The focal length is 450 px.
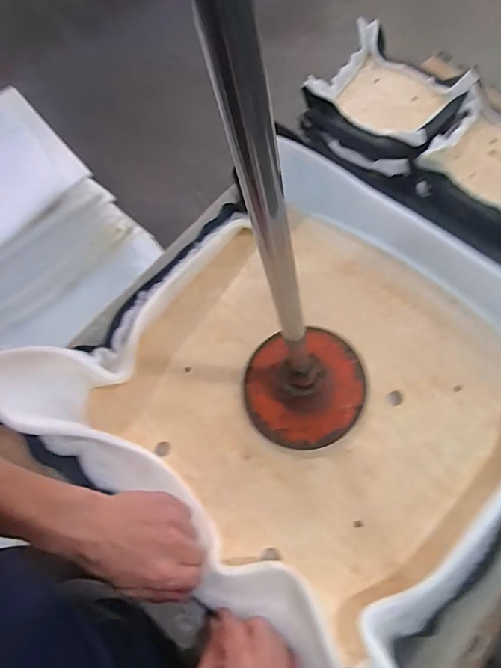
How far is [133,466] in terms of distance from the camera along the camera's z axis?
49.7 centimetres

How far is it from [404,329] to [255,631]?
35.0 cm

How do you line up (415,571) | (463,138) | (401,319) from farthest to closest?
(463,138), (401,319), (415,571)

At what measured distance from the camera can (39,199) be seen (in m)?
1.425

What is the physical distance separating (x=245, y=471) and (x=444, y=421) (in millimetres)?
232

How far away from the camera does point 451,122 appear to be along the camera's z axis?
59.01 inches

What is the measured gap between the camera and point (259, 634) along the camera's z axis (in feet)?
1.320

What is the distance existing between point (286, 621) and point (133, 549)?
0.156m

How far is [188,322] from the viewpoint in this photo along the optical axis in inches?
23.90

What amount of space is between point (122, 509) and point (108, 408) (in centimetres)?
17.2

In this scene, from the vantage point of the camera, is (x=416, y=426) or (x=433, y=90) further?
(x=433, y=90)

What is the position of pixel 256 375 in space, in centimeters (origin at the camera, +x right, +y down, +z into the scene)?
(1.1, 4.9, 54.5)

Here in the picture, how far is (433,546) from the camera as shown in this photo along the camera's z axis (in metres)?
0.462

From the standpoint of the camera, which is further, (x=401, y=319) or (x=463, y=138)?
(x=463, y=138)

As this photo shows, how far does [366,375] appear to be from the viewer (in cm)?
52.5

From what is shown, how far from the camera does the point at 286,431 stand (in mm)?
513

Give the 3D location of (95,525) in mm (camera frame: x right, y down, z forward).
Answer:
(-132, 167, 422)

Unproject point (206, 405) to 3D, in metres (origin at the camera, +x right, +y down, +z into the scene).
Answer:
(-0.048, 0.084, 0.548)

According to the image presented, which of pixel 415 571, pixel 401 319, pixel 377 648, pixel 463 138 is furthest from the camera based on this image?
pixel 463 138

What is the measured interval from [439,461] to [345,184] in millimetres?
367

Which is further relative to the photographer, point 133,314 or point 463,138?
point 463,138

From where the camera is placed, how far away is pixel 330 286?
1.872ft

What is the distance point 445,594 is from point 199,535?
24.3 centimetres
